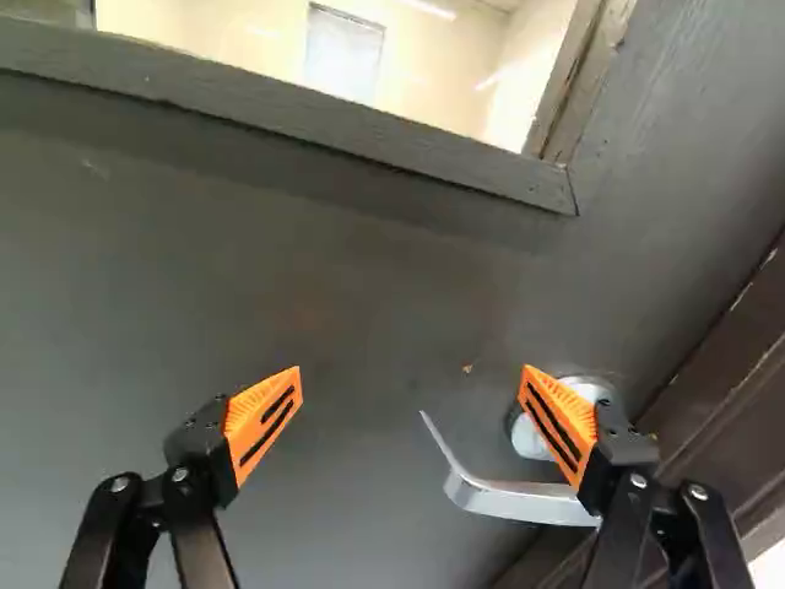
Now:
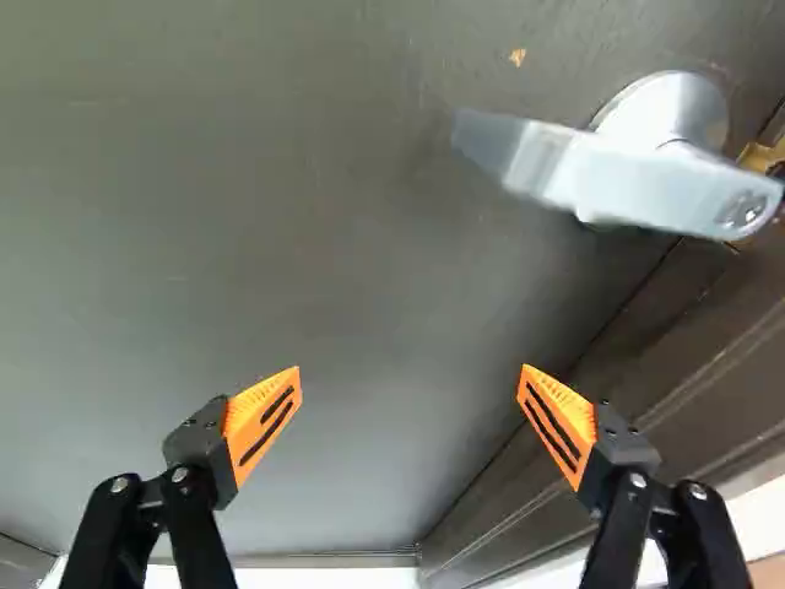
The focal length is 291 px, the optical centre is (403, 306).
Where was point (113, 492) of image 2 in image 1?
on the gripper
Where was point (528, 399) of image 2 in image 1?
on the gripper
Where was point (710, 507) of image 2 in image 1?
on the gripper
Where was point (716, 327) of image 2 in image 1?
hidden
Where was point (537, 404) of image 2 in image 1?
on the gripper
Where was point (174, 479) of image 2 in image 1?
on the gripper
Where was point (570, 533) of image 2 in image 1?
out of view
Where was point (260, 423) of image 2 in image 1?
on the gripper
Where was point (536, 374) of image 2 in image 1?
on the gripper
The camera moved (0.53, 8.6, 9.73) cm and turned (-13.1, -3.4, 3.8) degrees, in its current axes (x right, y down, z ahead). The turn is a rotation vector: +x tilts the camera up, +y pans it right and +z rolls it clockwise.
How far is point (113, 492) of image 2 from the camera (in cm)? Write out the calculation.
In image 1: it moves with the camera, so can't triangulate
Depth ≈ 9.4 cm
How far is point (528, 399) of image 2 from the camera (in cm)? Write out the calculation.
In image 1: it moves with the camera, so can't triangulate
Depth ≈ 17.1 cm
